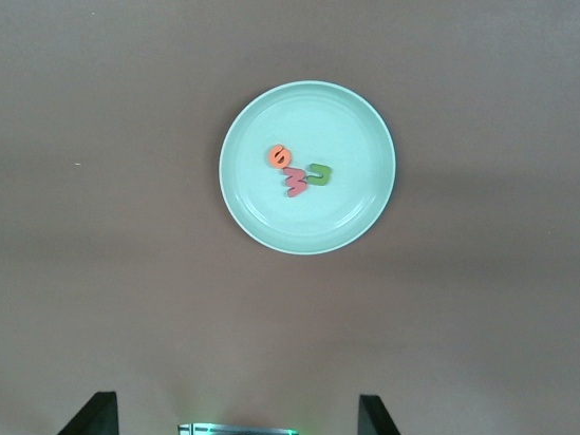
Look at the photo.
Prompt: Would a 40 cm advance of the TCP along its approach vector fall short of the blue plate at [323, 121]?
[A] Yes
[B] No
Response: B

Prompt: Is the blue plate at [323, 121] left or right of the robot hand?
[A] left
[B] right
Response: B

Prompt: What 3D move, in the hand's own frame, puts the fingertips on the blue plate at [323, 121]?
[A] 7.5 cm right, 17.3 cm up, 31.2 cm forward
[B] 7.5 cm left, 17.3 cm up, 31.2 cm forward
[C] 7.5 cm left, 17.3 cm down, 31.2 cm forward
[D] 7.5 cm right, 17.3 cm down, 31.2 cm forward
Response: A

